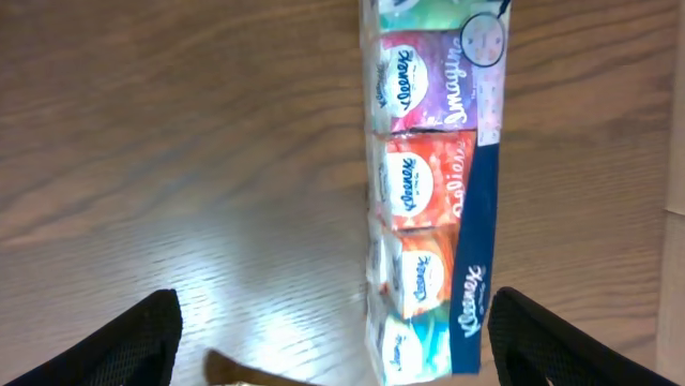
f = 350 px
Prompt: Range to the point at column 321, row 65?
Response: That's 0.23 m.

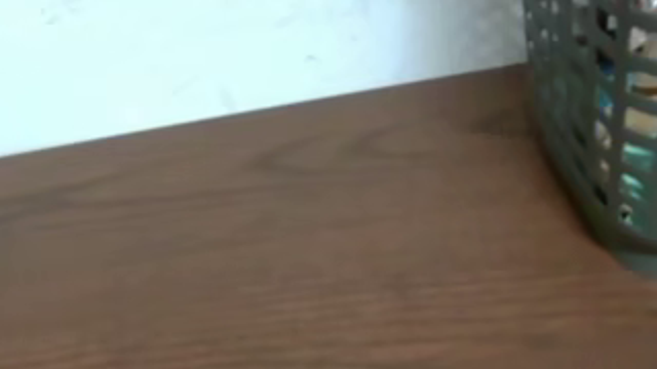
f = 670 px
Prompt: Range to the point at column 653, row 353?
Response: That's 0.38 m.

